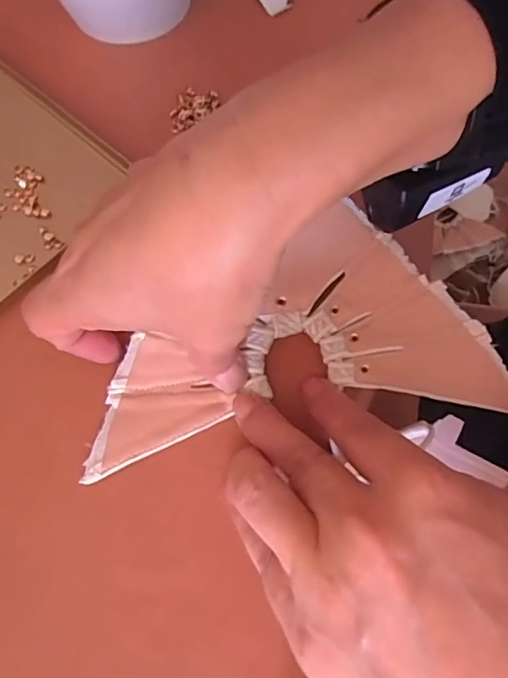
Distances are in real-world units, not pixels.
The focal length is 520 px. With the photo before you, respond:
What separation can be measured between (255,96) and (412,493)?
14.6cm

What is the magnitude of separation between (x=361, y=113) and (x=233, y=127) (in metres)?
0.042

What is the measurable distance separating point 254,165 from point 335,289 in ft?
0.397

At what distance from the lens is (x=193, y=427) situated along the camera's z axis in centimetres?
26.1

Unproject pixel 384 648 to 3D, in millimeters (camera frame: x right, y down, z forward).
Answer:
(41, 95, 171)

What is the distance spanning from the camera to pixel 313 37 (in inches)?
20.90

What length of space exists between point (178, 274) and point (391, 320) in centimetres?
13.2

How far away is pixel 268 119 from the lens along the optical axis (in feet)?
0.539

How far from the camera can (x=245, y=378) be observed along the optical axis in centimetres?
26.4

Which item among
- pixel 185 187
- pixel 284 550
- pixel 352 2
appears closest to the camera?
pixel 185 187

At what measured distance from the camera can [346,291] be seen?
27.1 centimetres

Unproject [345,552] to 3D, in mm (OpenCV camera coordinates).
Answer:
(30, 69, 178)

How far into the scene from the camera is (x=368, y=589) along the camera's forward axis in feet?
0.567

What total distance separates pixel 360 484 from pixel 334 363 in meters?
0.076

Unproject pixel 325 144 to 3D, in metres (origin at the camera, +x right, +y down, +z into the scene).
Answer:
(0.023, -0.062, 0.161)

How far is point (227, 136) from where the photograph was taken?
0.544 feet

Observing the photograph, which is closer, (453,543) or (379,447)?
(453,543)

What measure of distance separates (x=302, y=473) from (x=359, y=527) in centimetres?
4.3

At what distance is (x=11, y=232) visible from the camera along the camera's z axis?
0.308 meters

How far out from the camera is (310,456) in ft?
0.725

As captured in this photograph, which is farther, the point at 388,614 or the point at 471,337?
the point at 471,337

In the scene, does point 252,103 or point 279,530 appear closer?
point 252,103

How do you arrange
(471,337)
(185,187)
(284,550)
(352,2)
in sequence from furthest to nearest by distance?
(352,2) > (471,337) > (284,550) > (185,187)
